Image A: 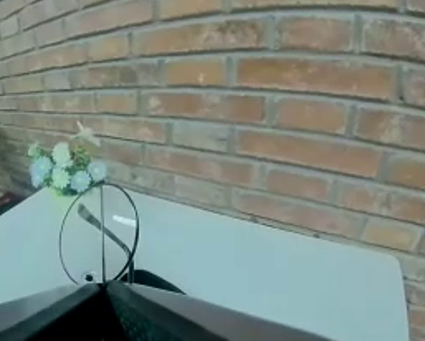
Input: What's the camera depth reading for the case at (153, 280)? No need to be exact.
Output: That's 0.33 m.
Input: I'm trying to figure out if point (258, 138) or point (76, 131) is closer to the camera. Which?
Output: Point (258, 138) is in front.
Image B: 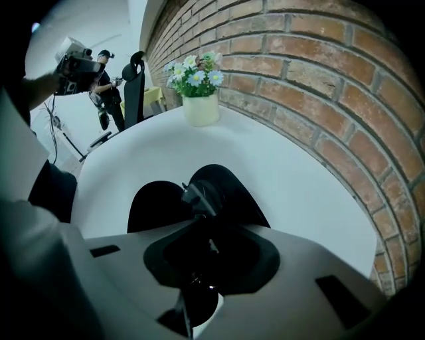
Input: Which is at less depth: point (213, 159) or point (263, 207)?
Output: Point (263, 207) is in front.
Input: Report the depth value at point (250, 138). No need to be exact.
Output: Roughly 0.23 m from the viewpoint.
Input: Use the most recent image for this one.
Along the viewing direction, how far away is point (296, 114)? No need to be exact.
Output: It's roughly 0.18 m from the lens.
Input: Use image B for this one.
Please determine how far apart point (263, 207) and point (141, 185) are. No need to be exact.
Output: Straight line: 0.21 m.
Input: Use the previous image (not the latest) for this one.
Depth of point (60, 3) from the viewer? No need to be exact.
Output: That's 0.42 m.
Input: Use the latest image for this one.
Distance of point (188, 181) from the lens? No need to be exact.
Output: I'd estimate 0.17 m.
